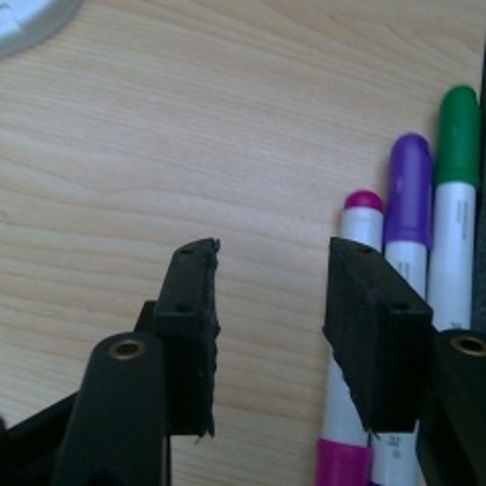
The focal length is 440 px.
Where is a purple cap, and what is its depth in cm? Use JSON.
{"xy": [406, 223], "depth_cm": 16.0}
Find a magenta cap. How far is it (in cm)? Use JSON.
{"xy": [343, 464], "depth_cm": 13.8}
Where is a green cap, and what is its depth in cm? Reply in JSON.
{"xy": [460, 124], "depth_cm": 17.4}
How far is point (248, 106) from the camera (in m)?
0.19
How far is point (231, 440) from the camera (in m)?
0.15
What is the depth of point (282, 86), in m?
0.20
